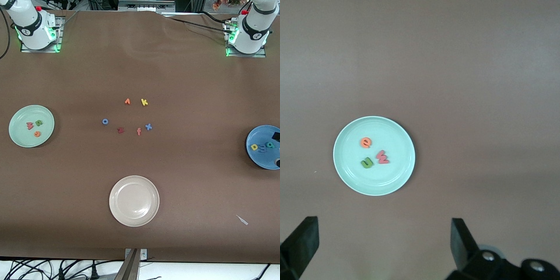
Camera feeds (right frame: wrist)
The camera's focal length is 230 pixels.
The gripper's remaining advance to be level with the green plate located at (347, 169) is 0.404 meters.
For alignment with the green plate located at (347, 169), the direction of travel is left.
